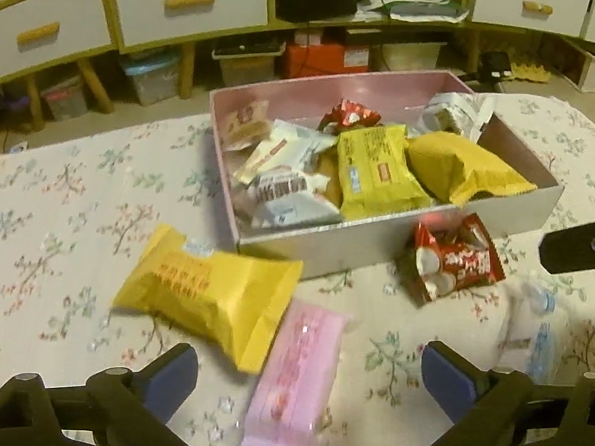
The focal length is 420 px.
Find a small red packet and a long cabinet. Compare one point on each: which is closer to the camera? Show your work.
Small red packet: pixel (349, 114), depth ≈ 35.6 cm
Long cabinet: pixel (193, 3), depth ≈ 85.4 cm
Comparison: 35.6 < 85.4
Answer: small red packet
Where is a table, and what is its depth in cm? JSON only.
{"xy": [47, 221], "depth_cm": 32.4}
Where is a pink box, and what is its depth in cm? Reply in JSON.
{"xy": [400, 235], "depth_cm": 27.3}
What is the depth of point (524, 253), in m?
0.304
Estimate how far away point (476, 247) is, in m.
0.270
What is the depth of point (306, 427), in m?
0.197
